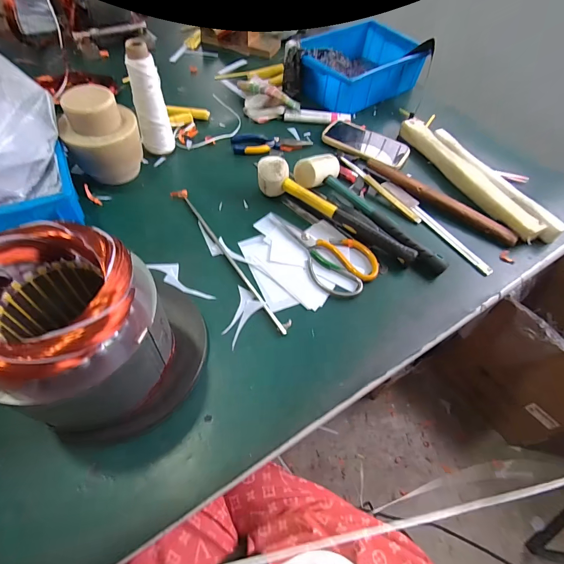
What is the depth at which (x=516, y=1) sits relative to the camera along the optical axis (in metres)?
1.114

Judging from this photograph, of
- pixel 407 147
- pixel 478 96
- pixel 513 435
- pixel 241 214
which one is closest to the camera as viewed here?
pixel 241 214

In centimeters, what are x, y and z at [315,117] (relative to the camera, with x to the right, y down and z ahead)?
(7.0, -35.1, 70.3)

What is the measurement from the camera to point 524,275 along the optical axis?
522mm

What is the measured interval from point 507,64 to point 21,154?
1.579 m

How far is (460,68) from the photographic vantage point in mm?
1390

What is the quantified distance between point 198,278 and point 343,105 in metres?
0.512

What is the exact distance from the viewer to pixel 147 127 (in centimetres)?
57.9

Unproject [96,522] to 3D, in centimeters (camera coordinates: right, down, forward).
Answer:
(-17.6, 22.9, 31.4)

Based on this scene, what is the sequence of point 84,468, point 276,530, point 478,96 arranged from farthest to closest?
point 478,96 > point 276,530 > point 84,468

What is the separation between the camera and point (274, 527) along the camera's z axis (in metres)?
0.439

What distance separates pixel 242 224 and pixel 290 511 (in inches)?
16.59

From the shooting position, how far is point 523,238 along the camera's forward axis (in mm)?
542

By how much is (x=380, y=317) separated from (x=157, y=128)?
48.6 centimetres

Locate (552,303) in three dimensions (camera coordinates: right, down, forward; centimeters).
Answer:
(92.9, 7.4, 113.5)

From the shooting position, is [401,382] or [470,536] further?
[401,382]

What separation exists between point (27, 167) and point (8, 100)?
0.080 metres

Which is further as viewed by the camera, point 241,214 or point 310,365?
point 241,214

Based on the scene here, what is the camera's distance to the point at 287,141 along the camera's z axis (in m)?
0.654

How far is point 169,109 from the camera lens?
65.4 cm

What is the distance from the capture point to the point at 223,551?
427 millimetres

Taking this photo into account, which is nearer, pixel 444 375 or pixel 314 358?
pixel 314 358

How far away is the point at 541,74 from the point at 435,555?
1.592 metres
